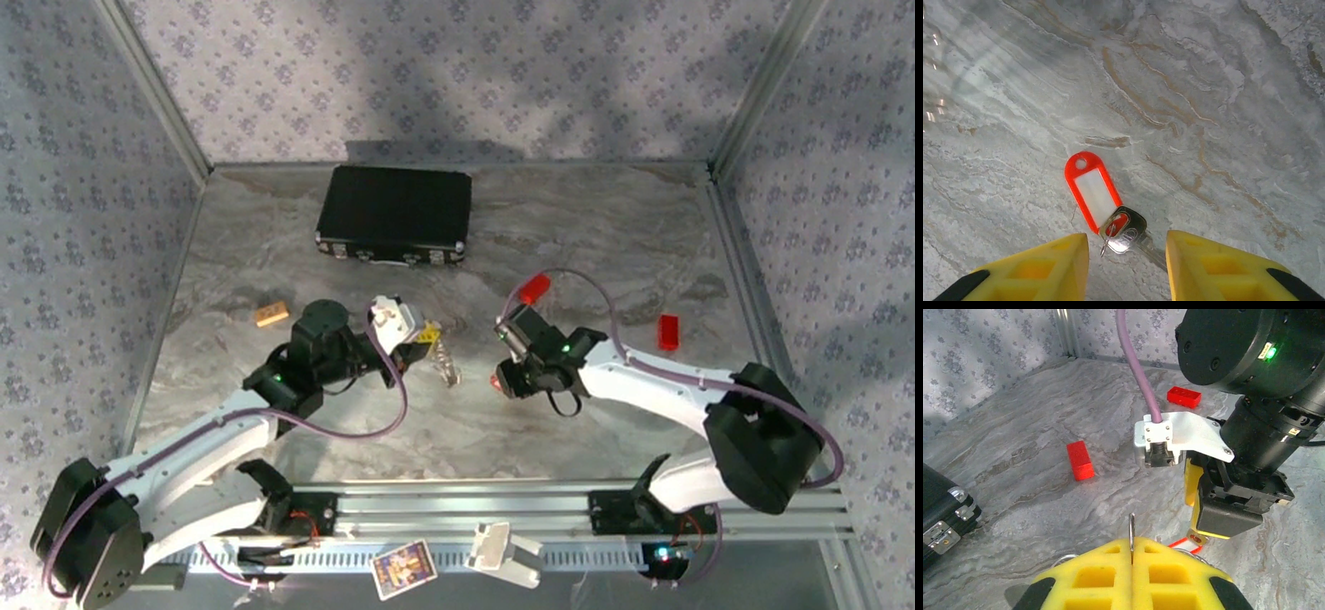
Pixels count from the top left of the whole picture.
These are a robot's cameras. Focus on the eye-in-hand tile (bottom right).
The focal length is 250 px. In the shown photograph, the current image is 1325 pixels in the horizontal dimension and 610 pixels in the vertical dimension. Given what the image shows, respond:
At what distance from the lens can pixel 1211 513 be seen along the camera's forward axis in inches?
8.19

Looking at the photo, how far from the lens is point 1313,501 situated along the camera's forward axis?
0.33 metres

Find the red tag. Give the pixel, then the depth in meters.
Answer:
(1184, 543), 0.296 meters

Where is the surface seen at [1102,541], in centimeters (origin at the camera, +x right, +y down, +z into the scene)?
(-3.1, 10.2, 30.8)

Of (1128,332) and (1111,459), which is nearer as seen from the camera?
(1111,459)

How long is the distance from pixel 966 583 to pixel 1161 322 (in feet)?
2.30

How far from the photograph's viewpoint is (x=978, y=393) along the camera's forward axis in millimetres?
597

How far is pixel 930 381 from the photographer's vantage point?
50.1cm

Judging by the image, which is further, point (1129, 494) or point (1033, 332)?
point (1033, 332)

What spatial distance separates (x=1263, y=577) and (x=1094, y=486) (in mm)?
240

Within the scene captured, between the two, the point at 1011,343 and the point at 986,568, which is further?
the point at 1011,343

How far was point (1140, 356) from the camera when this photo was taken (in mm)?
756

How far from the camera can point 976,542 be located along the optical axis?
0.32 metres

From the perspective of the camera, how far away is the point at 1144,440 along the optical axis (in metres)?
0.19

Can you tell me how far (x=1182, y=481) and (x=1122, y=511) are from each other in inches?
4.00

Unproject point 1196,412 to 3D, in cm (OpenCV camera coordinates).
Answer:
(14.0, -9.5, 49.6)

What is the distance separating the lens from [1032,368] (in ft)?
2.38

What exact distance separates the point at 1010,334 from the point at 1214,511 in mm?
682
